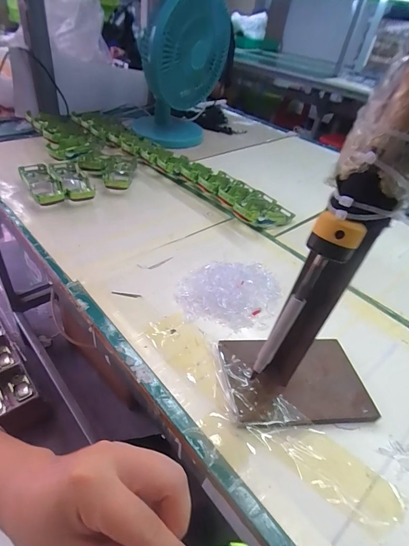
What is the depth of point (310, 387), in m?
0.346
